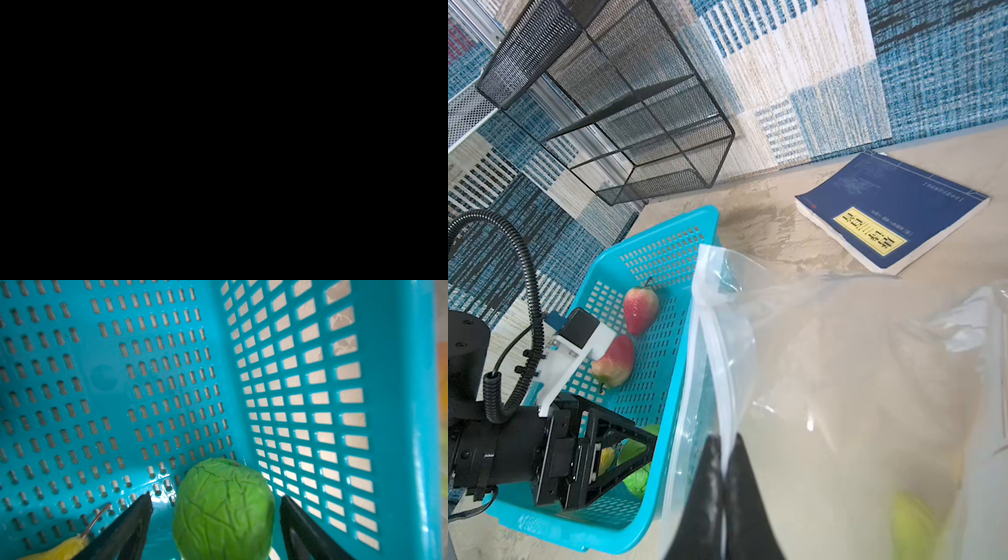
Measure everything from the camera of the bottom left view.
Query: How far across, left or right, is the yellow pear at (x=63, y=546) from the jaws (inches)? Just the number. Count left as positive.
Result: +3.9
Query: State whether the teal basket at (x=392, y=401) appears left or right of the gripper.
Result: right
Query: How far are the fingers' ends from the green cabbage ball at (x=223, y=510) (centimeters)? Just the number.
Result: 1.2
